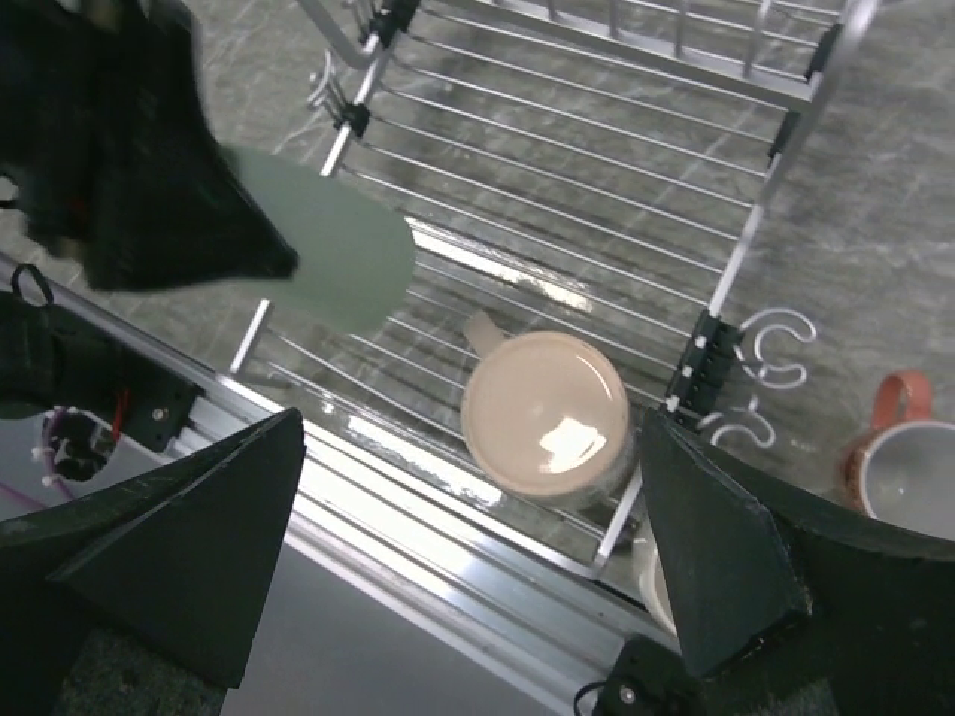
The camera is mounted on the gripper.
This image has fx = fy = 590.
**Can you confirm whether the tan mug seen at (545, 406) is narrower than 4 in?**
yes

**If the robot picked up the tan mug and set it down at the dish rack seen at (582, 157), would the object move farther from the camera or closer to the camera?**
farther

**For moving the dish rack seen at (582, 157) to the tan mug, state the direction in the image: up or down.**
down

